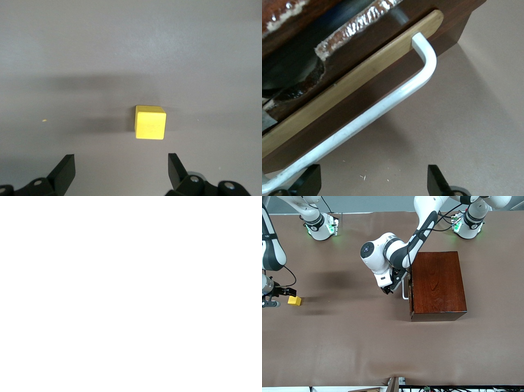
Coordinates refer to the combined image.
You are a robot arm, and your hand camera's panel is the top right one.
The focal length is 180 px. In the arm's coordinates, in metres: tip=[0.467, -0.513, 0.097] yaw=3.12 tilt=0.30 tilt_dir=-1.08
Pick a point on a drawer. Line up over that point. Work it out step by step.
Drawer: pixel (346, 91)
Going straight down, the gripper lands at: (389, 159)
Gap right in the picture ≈ -0.016 m
Gap up in the picture ≈ 0.071 m
Picture right, in the arm's axes = (cos(yaw), sin(yaw)) = (cos(3.12), sin(3.12)) = (-1.000, 0.022)
Picture up, in the arm's axes = (-sin(yaw), cos(yaw)) = (-0.022, -1.000)
Move = gap right × picture right + gap up × picture up = -0.016 × (-1.000, 0.022) + 0.071 × (-0.022, -1.000) = (0.014, -0.071) m
New position = tip + move = (0.467, -0.513) + (0.014, -0.071) = (0.481, -0.584) m
Length of the move = √(0.014² + (-0.071)²) = 0.072 m
Lined up before the move (within 0.02 m)? 0.072 ≥ 0.02, so no
